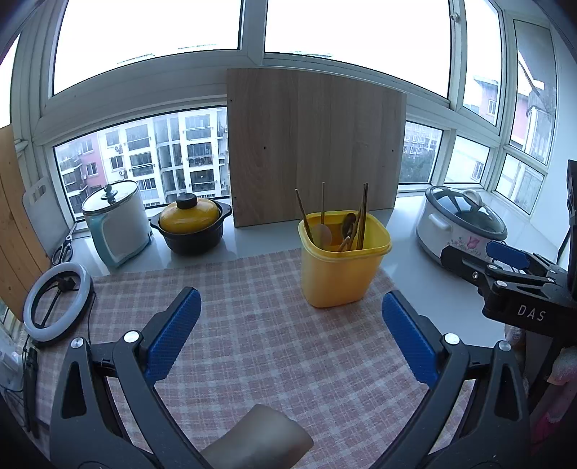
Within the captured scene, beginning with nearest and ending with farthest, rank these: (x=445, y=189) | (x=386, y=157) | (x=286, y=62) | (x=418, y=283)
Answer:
(x=418, y=283) < (x=286, y=62) < (x=445, y=189) < (x=386, y=157)

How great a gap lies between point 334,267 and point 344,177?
1.253 ft

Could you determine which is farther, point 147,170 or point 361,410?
point 147,170

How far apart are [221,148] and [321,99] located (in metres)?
0.31

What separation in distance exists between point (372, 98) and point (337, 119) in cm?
14.1

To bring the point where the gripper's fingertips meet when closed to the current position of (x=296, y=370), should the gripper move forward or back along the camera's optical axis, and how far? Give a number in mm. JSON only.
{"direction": "forward", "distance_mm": 151}

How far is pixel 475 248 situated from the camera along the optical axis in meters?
0.38

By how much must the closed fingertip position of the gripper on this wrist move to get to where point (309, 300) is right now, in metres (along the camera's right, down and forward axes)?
(0.038, 0.094, 0.254)

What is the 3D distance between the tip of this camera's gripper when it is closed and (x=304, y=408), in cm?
23.4

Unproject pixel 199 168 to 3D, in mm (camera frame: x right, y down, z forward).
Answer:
(-268, -179, 613)

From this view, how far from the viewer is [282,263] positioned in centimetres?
47.8

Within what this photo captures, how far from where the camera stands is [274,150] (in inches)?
20.74

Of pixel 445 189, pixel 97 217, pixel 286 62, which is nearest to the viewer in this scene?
pixel 97 217

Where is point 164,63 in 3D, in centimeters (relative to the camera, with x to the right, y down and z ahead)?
(-29.9, -39.6, 35.9)

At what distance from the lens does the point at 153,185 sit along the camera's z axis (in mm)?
584

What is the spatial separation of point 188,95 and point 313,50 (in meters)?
0.39

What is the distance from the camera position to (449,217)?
410mm

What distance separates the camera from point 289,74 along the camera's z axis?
0.45m

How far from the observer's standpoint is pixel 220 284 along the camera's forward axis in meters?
0.42

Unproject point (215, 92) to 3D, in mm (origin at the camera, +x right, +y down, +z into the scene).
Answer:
(-177, -325, 439)

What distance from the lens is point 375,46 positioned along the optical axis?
20.93 inches

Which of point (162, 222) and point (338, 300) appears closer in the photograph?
point (338, 300)

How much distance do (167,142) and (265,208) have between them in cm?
35.1

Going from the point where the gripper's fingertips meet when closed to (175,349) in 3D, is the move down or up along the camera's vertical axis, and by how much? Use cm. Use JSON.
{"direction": "down", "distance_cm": 2.0}

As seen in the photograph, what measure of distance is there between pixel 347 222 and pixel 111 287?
51.9cm

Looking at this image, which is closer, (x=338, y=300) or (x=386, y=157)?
(x=338, y=300)

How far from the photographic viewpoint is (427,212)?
493 millimetres
